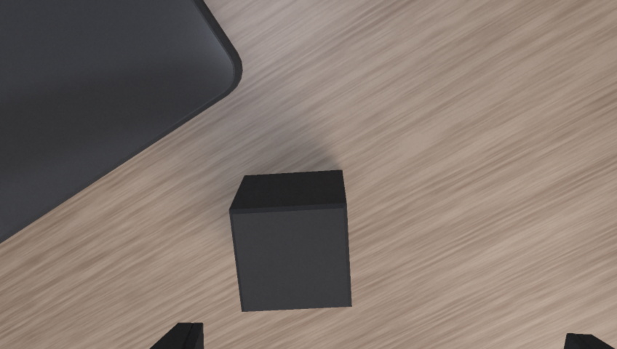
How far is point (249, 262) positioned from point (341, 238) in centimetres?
2.8

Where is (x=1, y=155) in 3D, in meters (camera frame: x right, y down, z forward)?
(-0.103, -0.006, 0.173)

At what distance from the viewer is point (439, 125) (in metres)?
0.175

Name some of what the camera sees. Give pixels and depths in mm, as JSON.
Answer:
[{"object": "block", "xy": [292, 241], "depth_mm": 152}, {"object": "phone", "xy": [97, 90], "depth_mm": 166}]

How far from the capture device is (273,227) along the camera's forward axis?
0.494ft

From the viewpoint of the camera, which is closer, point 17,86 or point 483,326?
point 17,86

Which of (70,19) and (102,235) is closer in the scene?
(70,19)

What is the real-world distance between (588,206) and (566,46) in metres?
0.058

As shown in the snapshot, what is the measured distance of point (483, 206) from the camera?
184 mm

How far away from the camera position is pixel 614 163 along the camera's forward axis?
178mm

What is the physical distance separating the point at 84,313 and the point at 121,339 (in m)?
0.018

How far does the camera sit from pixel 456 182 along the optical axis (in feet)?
0.595

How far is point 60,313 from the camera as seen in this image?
0.661ft

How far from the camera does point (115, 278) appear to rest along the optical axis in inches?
7.72

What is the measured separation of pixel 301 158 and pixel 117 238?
0.075 m

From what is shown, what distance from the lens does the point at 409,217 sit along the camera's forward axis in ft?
0.610

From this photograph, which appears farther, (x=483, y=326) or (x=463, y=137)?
(x=483, y=326)

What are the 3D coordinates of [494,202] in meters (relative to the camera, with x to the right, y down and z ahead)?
(0.066, 0.010, 0.183)
